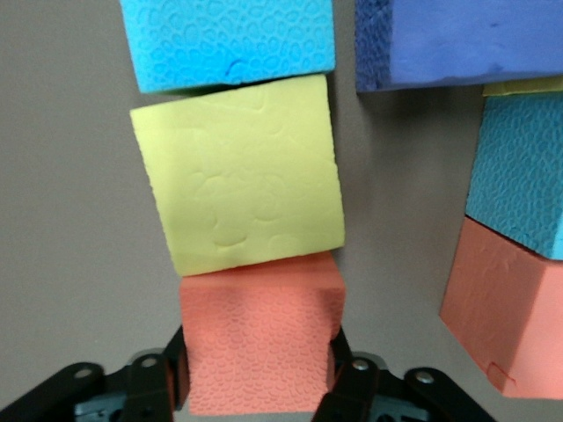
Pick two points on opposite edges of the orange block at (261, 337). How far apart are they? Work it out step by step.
Real span ≈ 5.7 cm
Opposite edges: (185, 343), (338, 331)
Span in the image = √((338 - 185)² + (343 - 331)²) = 153 px
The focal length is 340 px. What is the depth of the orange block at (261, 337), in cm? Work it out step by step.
Depth = focal length · real span / span in the image = 340 · 5.7 / 153 = 12.7 cm
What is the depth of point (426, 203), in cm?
17.5
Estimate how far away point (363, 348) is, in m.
0.204
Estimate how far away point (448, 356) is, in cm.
20.7
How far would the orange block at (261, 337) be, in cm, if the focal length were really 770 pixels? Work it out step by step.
Depth = focal length · real span / span in the image = 770 · 5.7 / 153 = 28.7 cm
